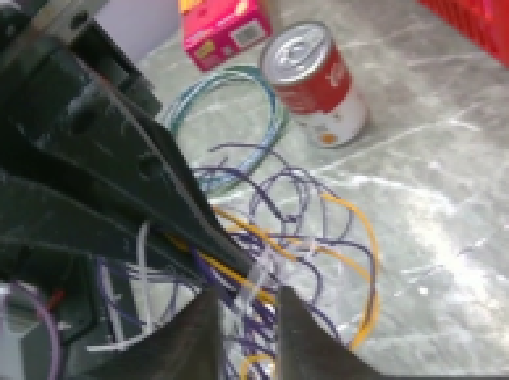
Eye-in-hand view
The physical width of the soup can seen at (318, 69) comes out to 6.2cm.
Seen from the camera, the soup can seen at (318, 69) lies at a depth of 38.6cm.
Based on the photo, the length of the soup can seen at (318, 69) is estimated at 11.6cm.
